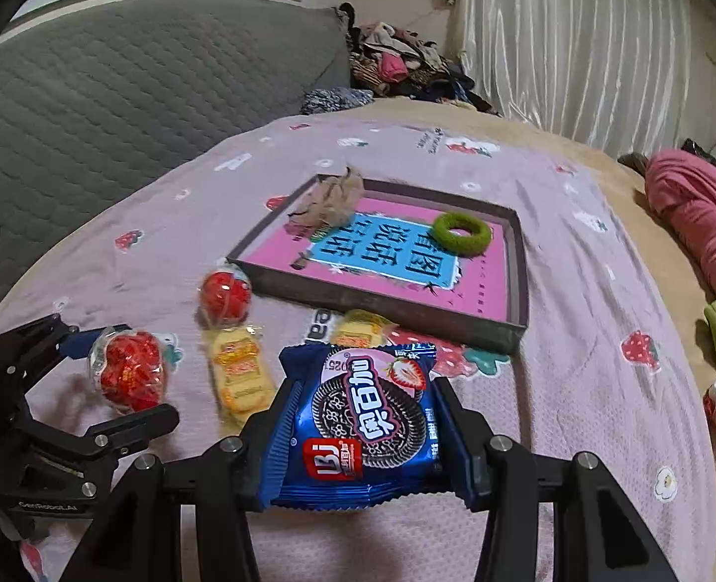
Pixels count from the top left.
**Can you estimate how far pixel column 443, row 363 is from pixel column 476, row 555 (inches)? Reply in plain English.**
The real-world distance between pixel column 476, row 555 and pixel column 443, row 363 is approximately 6.1 in.

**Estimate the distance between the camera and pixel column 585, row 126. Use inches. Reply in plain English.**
The range from the camera to pixel column 585, row 126 is 66.6 in.

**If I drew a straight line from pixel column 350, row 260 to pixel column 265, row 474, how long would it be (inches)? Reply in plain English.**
Going straight from pixel column 350, row 260 to pixel column 265, row 474 covers 11.2 in.

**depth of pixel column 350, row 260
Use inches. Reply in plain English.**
The distance between the camera and pixel column 350, row 260 comes out to 13.3 in.

